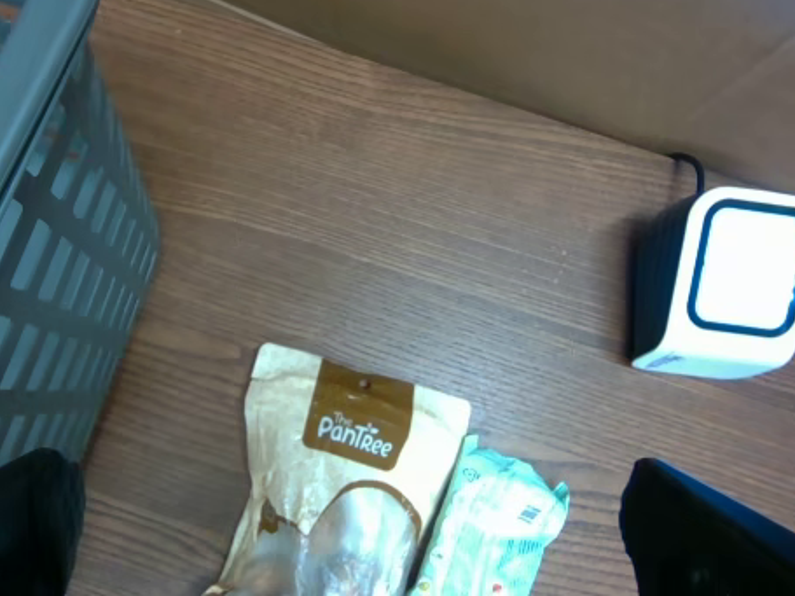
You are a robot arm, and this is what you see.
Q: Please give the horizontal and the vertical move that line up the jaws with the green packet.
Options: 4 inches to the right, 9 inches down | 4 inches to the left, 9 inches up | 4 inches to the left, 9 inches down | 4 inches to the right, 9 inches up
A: 4 inches to the right, 9 inches down
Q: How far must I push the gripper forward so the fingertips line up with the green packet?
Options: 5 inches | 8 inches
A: 8 inches
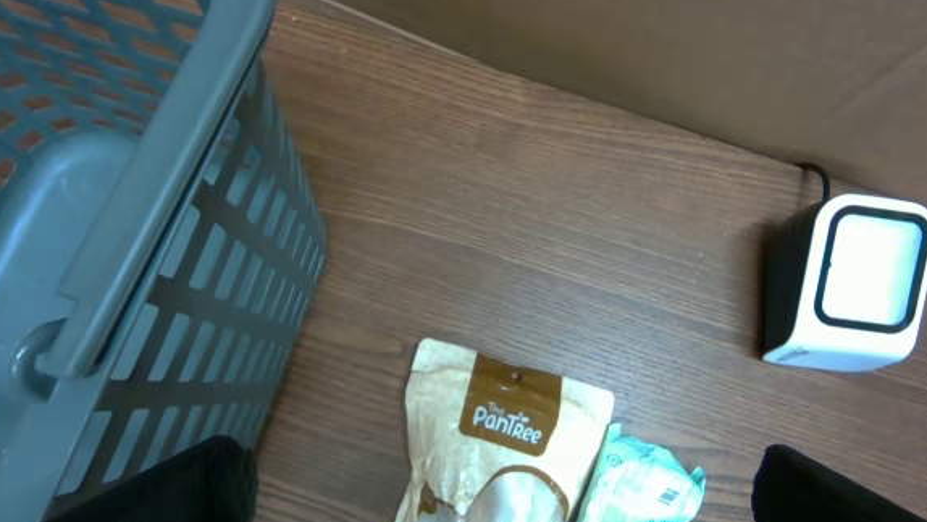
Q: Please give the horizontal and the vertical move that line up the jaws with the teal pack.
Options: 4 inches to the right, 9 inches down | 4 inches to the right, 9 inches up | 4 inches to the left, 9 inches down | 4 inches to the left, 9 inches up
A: 4 inches to the right, 9 inches down
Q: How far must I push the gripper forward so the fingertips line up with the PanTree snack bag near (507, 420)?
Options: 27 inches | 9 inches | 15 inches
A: 9 inches
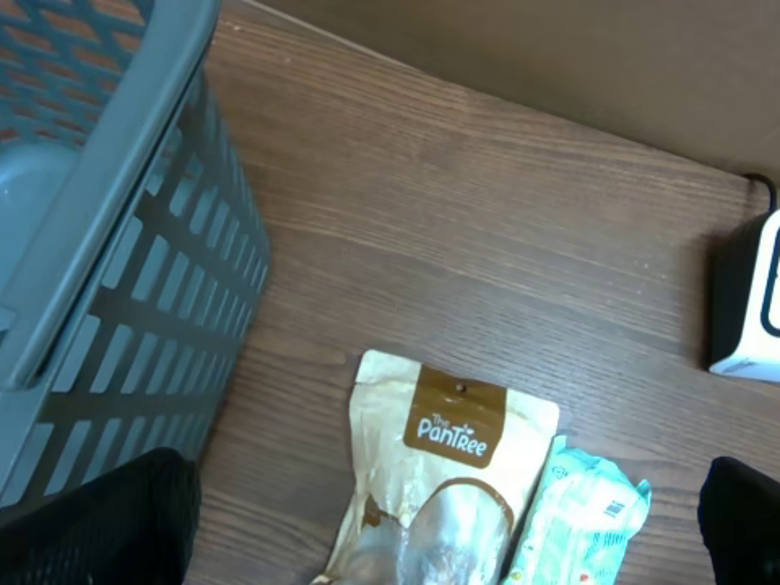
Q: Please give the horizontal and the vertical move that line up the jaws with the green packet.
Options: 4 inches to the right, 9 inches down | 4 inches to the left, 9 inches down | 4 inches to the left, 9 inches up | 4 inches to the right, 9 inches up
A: 4 inches to the right, 9 inches down
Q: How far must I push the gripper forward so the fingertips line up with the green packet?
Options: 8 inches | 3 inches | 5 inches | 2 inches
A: 8 inches
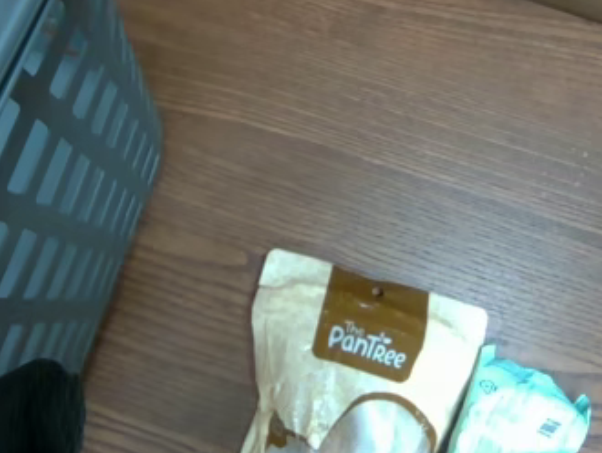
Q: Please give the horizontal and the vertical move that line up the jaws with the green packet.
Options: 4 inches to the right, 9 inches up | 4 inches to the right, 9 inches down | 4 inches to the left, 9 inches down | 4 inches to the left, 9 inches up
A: 4 inches to the right, 9 inches down
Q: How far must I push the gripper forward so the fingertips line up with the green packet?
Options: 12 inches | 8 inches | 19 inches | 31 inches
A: 8 inches
